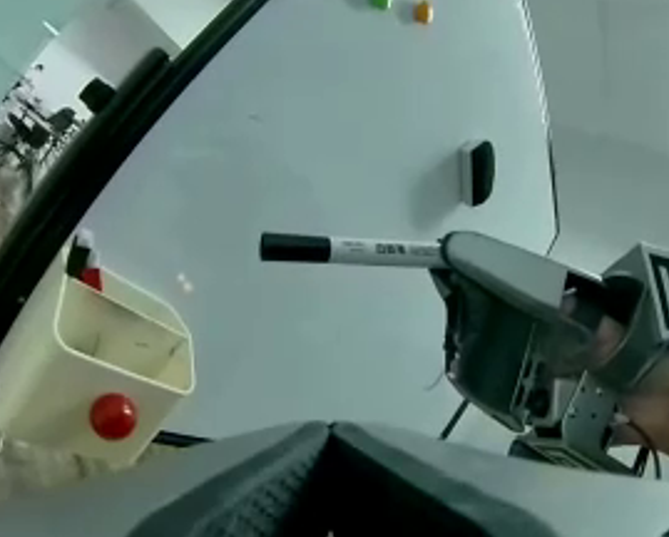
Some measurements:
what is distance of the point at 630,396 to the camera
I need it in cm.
Roughly 19.4cm.

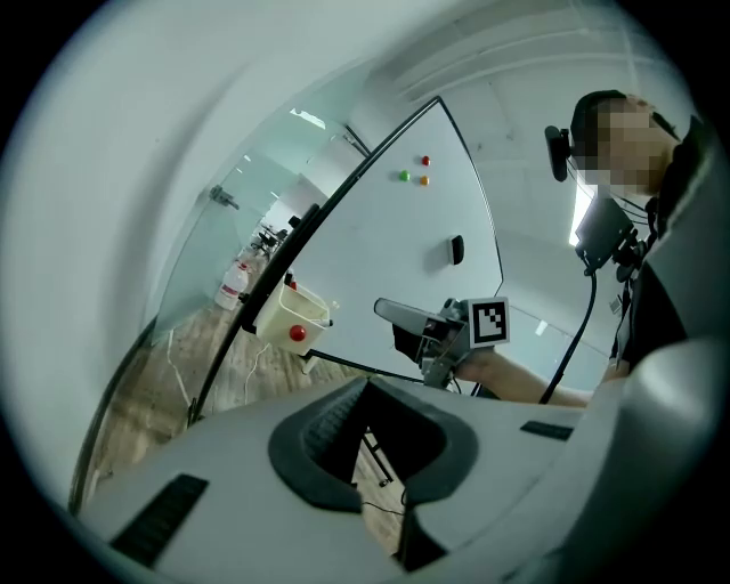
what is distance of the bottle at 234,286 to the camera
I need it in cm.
Roughly 156.0cm.

